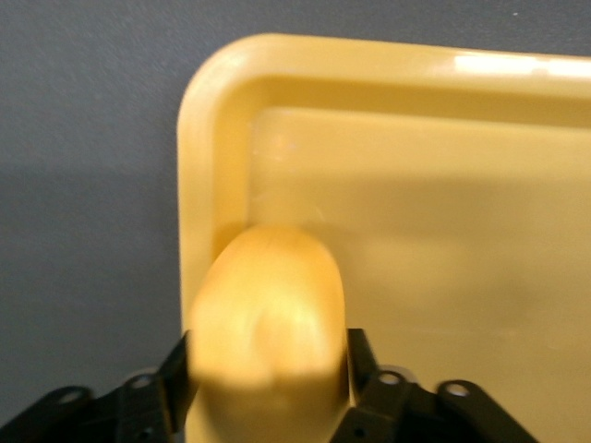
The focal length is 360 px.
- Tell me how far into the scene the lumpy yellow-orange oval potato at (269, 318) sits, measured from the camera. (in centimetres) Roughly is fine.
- I'd say 12 centimetres.
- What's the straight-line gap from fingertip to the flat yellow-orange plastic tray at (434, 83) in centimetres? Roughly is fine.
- Something like 14 centimetres.
